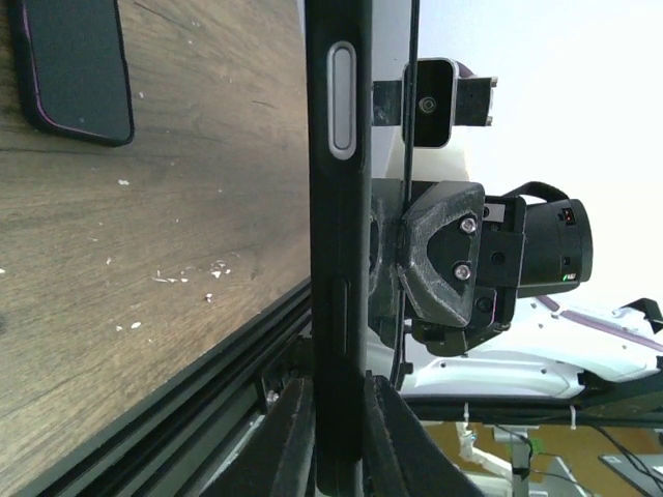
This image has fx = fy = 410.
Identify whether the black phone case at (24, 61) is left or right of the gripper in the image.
left
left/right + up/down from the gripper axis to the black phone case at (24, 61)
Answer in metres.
0.18 metres left, then 0.07 metres up
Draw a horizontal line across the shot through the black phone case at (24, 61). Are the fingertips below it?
yes
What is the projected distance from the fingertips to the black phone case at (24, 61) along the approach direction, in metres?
0.18 metres
